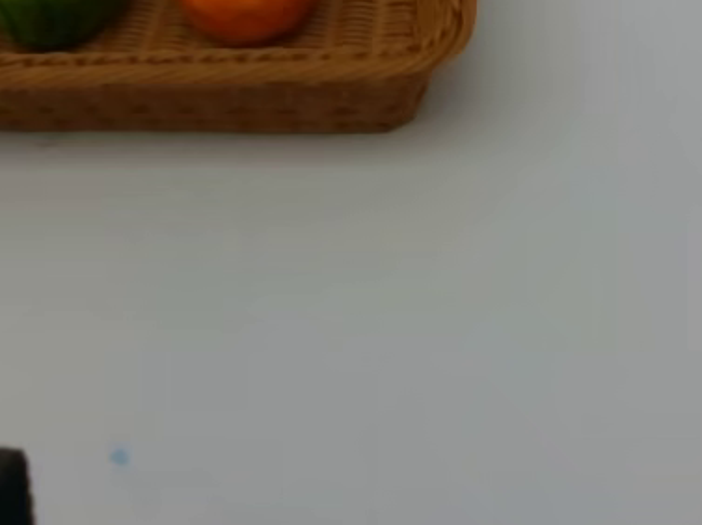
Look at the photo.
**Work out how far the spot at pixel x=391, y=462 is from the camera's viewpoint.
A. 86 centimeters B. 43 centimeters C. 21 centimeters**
B

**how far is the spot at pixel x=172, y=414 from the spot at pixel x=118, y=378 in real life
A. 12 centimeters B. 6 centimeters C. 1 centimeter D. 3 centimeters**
D

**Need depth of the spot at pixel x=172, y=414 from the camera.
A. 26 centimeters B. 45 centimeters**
B

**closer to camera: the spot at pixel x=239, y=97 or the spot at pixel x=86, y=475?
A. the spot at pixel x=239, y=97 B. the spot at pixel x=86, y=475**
B

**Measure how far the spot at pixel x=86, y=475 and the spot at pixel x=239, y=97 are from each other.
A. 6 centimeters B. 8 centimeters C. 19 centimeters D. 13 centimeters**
C

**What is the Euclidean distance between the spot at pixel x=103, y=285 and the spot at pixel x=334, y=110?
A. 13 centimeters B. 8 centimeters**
A

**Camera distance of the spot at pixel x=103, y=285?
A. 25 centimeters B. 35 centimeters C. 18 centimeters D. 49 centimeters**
D

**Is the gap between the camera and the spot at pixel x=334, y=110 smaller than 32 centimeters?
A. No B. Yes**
A

